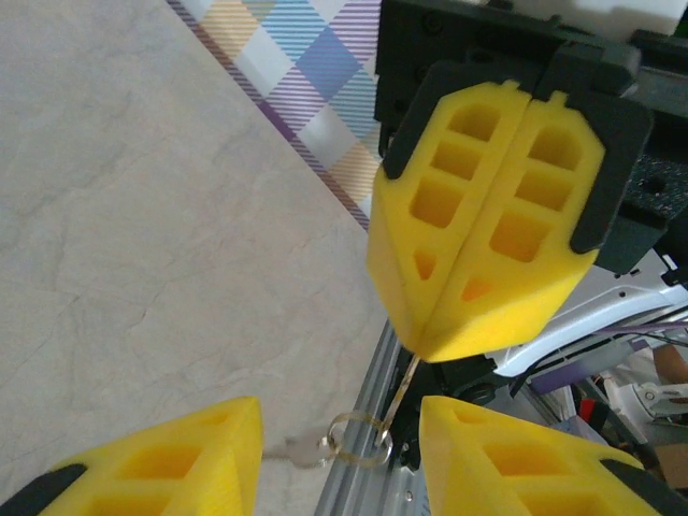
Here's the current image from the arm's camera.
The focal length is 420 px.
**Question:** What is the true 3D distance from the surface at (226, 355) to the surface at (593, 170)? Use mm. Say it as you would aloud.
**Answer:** three hundred seventy-eight millimetres

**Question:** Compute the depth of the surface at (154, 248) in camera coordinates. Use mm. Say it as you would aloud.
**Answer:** four hundred seventeen millimetres

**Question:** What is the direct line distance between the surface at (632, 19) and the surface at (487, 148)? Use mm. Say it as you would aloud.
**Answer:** sixty-four millimetres

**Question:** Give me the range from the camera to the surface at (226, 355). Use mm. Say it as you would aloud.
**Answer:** four hundred eleven millimetres

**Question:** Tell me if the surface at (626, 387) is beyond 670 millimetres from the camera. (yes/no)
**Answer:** yes

